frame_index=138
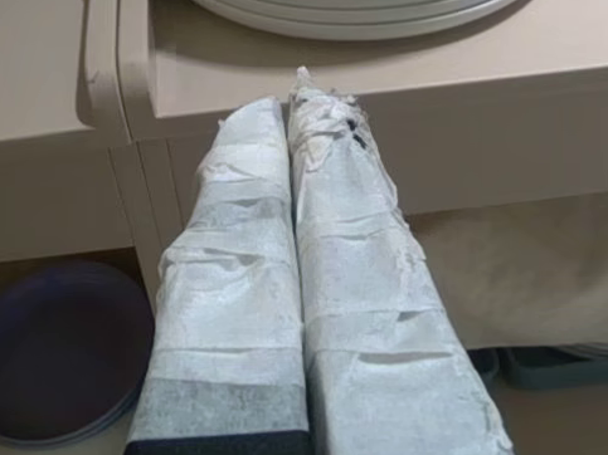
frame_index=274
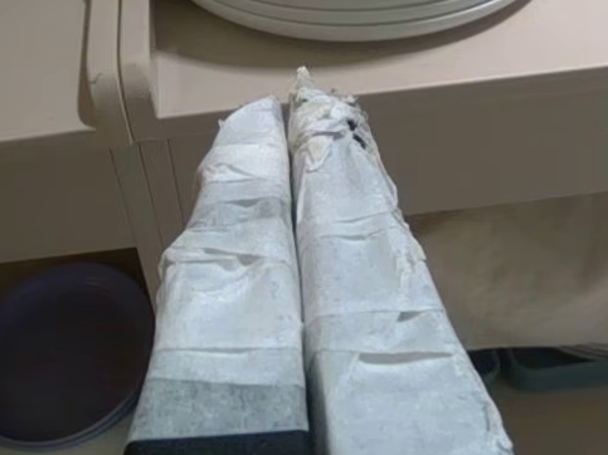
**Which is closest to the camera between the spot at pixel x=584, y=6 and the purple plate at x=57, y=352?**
the spot at pixel x=584, y=6

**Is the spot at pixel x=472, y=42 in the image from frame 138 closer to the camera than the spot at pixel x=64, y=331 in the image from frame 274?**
yes

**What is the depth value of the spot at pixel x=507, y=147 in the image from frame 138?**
0.422 meters

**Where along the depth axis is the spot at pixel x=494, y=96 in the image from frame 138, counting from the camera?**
0.396 meters

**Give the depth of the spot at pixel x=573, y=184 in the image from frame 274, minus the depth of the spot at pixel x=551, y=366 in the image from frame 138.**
-0.331 meters

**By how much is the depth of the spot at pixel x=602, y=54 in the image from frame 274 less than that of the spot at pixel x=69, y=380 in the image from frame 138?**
0.342 meters

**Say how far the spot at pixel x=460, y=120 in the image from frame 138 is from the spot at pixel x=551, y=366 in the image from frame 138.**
0.449 meters

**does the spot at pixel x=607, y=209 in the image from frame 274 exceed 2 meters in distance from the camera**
no

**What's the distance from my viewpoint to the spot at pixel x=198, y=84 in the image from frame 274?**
0.393 meters

